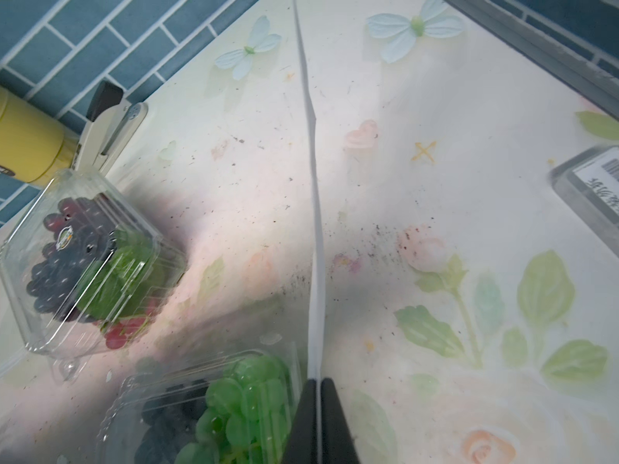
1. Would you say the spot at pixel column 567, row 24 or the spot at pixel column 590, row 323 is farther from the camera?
The spot at pixel column 567, row 24.
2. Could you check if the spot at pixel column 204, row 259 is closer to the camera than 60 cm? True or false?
True.
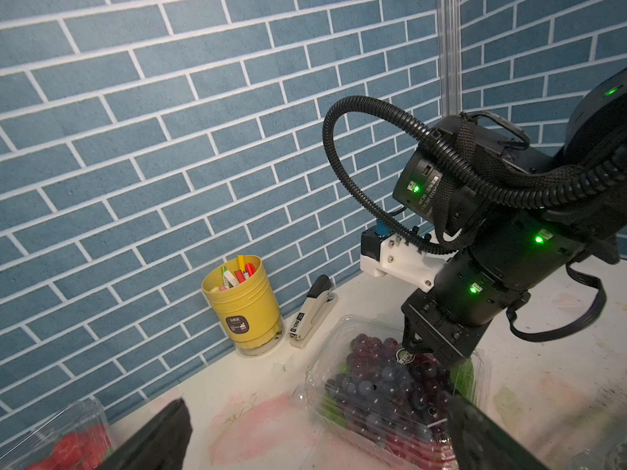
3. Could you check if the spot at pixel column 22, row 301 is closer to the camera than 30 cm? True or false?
False.
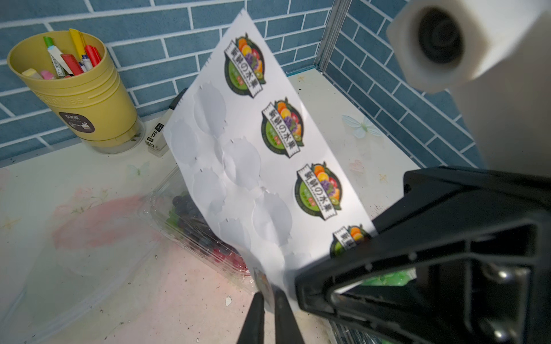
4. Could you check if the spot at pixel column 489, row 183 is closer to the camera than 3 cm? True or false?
False.
